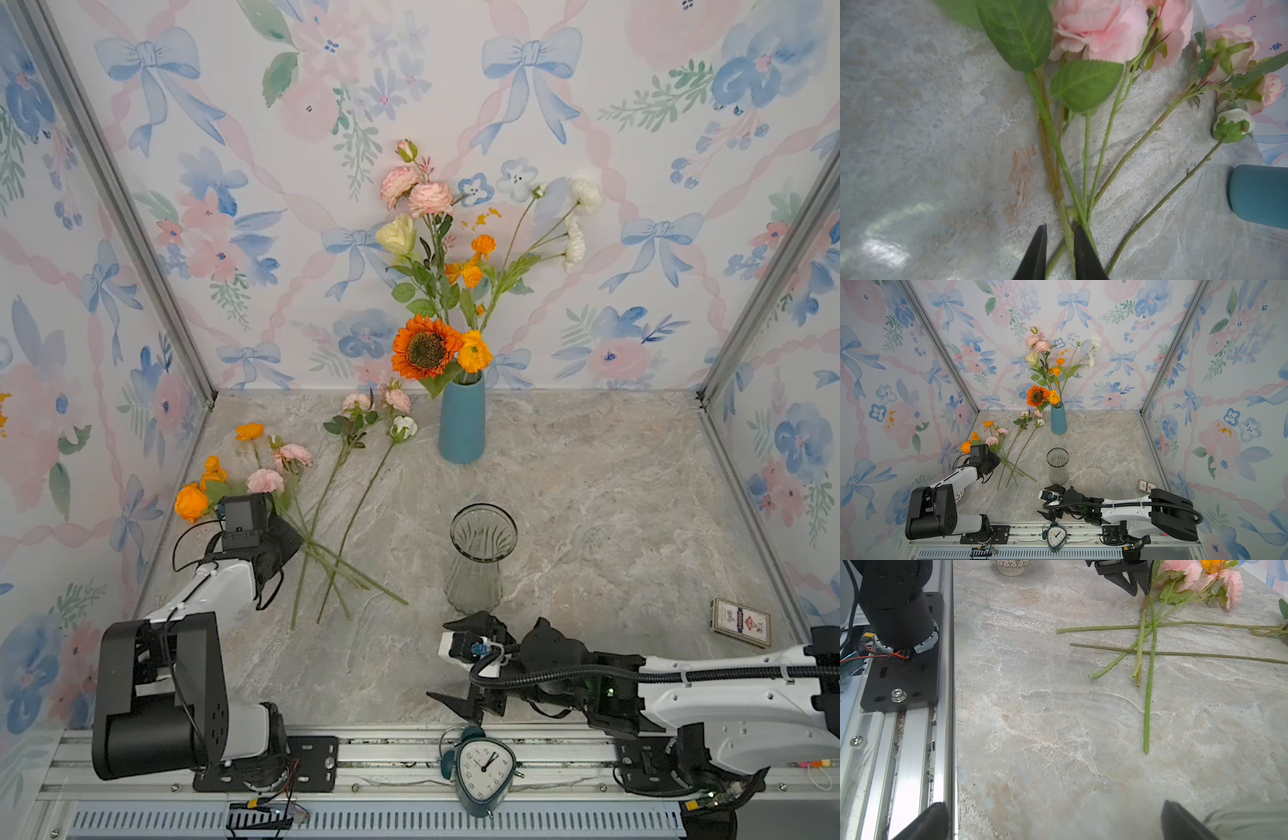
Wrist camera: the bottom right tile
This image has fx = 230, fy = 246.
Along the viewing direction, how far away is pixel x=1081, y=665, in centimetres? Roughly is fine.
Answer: Roughly 31 centimetres from the viewpoint.
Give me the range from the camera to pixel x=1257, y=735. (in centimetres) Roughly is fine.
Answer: Roughly 28 centimetres from the viewpoint.
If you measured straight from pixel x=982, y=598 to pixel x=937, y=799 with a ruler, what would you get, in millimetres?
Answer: Looks like 290 millimetres.
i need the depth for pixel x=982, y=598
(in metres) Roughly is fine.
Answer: About 0.36 metres from the camera.
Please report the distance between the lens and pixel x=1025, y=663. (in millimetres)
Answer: Close to 293 millimetres.
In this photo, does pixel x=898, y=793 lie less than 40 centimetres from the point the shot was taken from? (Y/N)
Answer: Y
